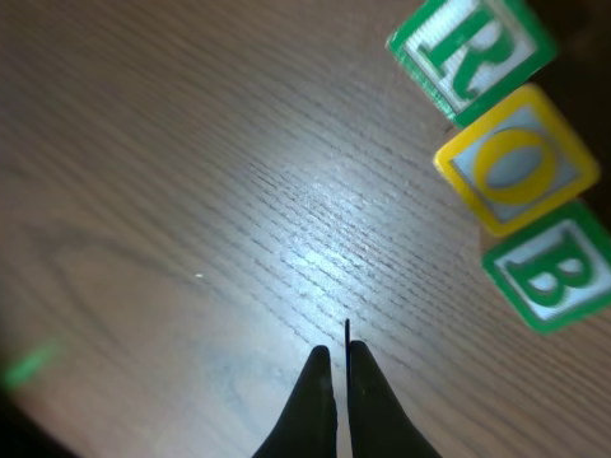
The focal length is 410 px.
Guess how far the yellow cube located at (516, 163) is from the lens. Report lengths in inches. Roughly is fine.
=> Approx. 4 inches.
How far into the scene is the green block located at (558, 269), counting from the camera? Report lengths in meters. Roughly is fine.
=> Approx. 0.11 meters.
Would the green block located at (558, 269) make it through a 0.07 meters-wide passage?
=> Yes.
